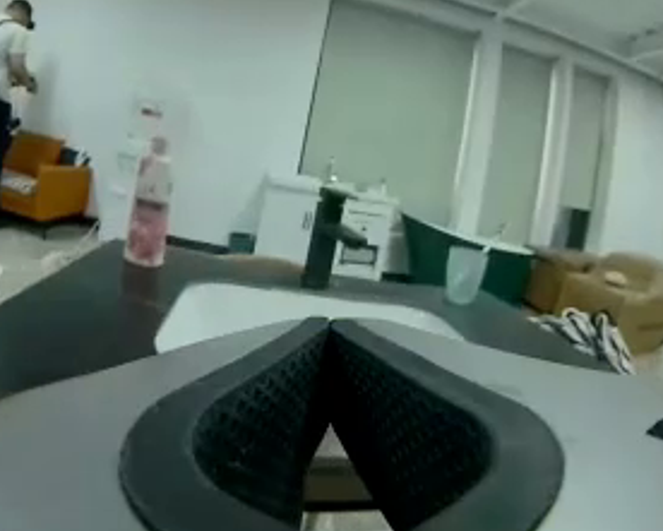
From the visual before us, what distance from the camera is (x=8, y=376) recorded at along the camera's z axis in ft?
0.89

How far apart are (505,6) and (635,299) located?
2.62 m

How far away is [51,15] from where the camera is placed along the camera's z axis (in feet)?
7.22

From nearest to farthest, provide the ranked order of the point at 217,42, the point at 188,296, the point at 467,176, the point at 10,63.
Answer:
the point at 188,296, the point at 10,63, the point at 217,42, the point at 467,176

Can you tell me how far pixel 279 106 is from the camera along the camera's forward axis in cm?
278.4

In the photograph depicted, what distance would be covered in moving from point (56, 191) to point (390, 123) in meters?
2.79

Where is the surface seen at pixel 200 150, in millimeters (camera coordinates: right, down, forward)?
(-1099, -917, 2794)

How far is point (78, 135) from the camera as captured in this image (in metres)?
2.60

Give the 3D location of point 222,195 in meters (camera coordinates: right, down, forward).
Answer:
(-0.918, -0.554, 2.932)

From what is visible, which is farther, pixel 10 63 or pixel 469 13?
pixel 469 13

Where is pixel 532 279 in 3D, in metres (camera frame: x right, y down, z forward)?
(1.667, 0.192, 2.935)

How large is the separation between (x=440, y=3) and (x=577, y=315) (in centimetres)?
291.5

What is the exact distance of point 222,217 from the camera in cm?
298.4

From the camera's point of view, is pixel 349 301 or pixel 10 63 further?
pixel 10 63

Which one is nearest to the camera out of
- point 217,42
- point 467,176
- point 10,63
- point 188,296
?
point 188,296

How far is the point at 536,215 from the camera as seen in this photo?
133.01 inches

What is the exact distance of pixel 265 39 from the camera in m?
2.59

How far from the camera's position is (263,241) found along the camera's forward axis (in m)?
2.56

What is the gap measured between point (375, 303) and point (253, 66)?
8.931ft

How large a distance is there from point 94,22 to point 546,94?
175.19 inches

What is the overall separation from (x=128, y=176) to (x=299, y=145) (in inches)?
54.74

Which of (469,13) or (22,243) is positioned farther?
(469,13)

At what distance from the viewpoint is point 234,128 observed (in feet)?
9.12
